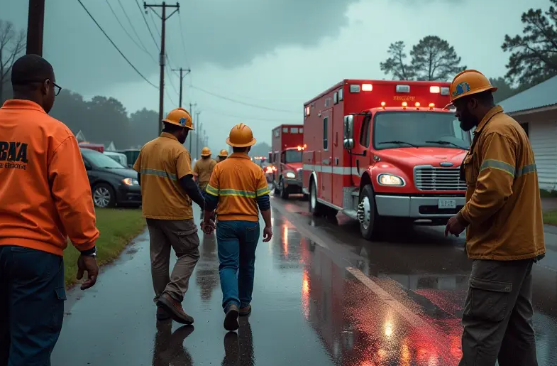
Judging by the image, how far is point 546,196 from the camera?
72.3 ft

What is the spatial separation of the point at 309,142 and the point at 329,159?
265cm

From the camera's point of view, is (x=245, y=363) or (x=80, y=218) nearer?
(x=80, y=218)

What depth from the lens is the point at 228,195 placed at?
5475mm

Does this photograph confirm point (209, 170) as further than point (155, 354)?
Yes

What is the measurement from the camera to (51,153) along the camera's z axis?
280 centimetres

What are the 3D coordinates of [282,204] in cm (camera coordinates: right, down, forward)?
(13, 77, 2068)

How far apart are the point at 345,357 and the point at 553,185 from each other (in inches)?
805

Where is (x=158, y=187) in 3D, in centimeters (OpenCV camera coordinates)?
(-116, 4, 553)

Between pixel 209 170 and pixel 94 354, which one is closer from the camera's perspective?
pixel 94 354

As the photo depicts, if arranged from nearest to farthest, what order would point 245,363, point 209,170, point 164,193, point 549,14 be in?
point 245,363 < point 164,193 < point 209,170 < point 549,14

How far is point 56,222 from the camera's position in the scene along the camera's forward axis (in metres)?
2.88

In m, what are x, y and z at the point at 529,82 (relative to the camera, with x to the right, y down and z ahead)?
(24.58, -9.87, 56.53)

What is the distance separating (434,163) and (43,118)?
8231 millimetres

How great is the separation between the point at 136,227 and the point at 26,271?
10.0 m

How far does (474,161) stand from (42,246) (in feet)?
8.25

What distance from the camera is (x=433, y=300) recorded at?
20.7 feet

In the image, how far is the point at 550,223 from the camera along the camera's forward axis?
45.8ft

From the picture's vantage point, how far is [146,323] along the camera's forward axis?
5.45 metres

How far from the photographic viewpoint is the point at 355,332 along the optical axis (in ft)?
16.8

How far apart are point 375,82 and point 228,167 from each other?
7480mm

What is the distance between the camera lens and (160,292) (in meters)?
5.76

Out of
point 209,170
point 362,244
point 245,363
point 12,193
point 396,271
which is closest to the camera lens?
point 12,193
